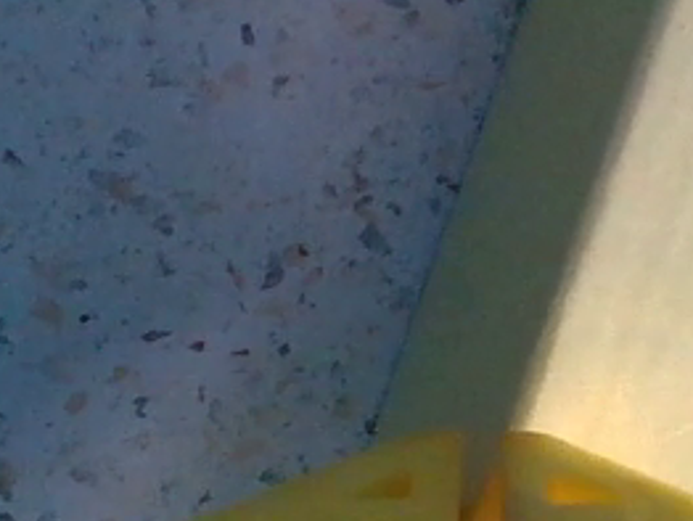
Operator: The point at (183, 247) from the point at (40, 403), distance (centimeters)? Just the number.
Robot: 2.1
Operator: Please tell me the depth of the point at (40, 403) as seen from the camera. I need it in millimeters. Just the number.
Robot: 113
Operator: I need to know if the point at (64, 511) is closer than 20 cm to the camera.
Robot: yes
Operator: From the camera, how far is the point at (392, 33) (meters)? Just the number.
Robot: 0.113
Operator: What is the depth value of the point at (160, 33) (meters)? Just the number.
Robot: 0.106
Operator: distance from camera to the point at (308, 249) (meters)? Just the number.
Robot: 0.117
